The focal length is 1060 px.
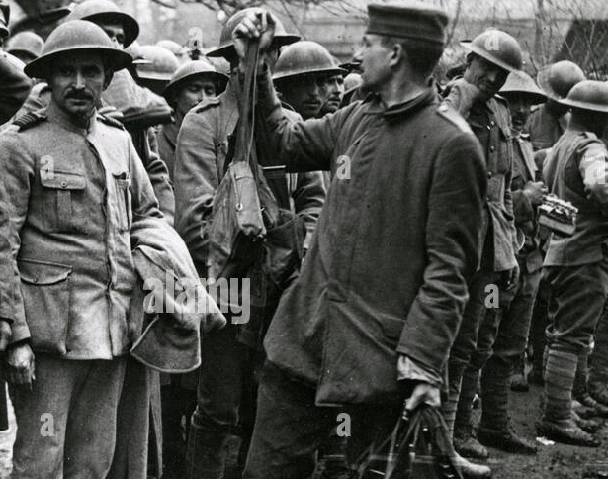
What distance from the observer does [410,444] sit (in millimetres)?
3872

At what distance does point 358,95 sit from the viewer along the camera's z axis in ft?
16.2

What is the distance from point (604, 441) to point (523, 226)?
1710 millimetres

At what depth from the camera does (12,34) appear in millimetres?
12028

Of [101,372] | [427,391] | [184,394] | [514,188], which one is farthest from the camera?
[514,188]

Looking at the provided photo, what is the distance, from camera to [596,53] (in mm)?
16393

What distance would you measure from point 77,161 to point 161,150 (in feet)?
5.33

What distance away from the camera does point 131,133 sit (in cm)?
534

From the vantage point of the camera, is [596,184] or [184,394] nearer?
[184,394]

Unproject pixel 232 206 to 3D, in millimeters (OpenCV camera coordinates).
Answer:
(-321, -148, 4807)

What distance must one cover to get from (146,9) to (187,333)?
744 inches

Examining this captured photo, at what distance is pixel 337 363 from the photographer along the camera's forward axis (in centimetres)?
400

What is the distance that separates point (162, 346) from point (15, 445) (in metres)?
0.76

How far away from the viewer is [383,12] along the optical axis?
4.14 meters

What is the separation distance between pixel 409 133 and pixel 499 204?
3098mm

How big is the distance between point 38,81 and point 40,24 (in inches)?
198

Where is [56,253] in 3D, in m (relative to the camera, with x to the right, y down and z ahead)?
(-1.03, 0.06, 4.38)

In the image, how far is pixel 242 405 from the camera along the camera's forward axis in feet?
18.3

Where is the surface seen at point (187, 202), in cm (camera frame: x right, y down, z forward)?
(-58, -19, 532)

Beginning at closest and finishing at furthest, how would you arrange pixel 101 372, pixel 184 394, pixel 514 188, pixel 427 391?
pixel 427 391, pixel 101 372, pixel 184 394, pixel 514 188

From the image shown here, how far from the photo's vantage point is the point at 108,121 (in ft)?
15.9

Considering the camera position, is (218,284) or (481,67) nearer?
(218,284)

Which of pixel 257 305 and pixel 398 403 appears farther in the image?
pixel 257 305
